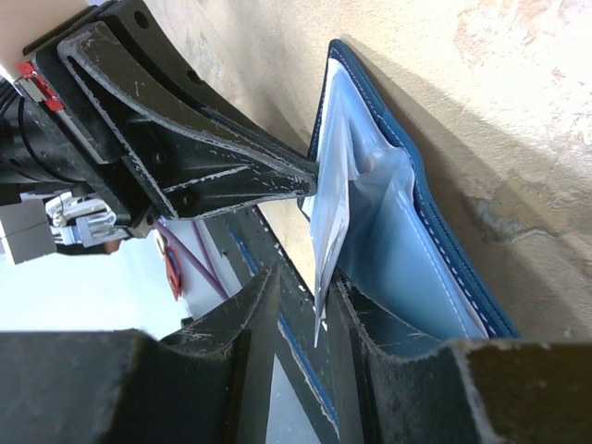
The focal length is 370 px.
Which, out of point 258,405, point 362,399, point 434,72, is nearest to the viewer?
point 362,399

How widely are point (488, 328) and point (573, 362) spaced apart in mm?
81

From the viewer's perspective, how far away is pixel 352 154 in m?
0.147

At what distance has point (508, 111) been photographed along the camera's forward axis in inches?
4.13

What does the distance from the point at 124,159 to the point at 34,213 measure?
3.992ft

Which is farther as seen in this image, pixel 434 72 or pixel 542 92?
pixel 434 72

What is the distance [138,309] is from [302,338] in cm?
254.3

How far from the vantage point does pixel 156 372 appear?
0.125ft

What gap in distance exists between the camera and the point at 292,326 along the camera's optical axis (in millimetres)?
291

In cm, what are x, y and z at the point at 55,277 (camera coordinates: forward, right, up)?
(243.8, -168.2, -34.0)

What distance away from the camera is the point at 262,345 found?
9.6 cm

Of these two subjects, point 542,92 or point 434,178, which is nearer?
point 542,92

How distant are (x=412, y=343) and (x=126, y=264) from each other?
2882 millimetres

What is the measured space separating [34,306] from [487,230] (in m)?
2.884

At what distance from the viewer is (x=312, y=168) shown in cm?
18.8

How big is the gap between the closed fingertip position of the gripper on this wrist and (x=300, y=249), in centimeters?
10.1

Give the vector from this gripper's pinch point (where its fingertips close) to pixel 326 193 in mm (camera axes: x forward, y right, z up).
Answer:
(20, 12, 34)

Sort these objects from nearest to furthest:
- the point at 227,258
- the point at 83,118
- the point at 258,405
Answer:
the point at 258,405
the point at 83,118
the point at 227,258

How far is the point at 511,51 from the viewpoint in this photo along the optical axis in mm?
100

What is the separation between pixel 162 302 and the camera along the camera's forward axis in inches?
100.98

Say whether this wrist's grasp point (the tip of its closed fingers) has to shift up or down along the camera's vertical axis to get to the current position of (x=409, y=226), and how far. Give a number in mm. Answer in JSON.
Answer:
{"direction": "up", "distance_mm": 18}

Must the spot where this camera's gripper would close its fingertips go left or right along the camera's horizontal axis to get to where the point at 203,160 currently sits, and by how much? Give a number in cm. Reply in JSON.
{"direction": "left", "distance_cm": 5.0}

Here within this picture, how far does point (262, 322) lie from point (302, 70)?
0.145 m

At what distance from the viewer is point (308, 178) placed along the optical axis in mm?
186

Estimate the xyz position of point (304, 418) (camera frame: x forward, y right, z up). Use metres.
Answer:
(0.312, 0.001, -0.165)

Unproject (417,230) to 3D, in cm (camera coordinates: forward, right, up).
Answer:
(12.1, 3.8, -0.1)

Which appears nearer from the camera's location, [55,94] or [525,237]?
[525,237]
